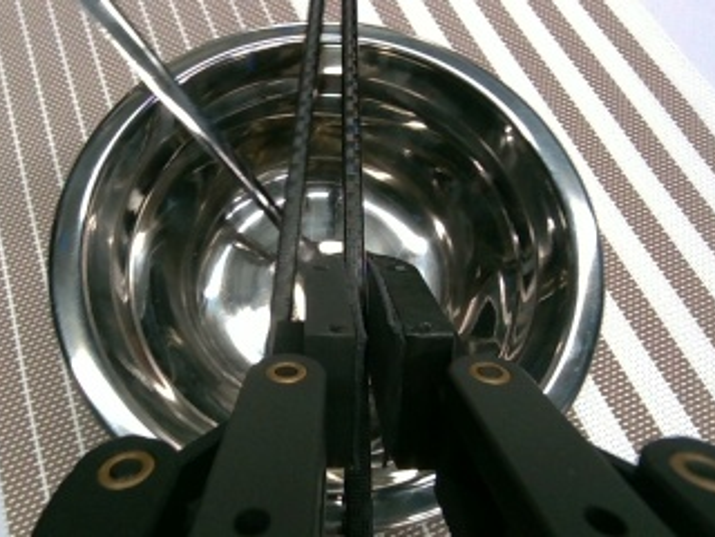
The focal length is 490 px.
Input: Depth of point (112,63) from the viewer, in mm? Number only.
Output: 197
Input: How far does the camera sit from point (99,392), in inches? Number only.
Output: 4.0
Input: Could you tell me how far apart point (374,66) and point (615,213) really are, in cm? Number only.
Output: 11.1
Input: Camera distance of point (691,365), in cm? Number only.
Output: 17.4
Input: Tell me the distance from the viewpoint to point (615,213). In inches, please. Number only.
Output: 7.6
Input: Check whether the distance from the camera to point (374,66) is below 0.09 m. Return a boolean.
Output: False
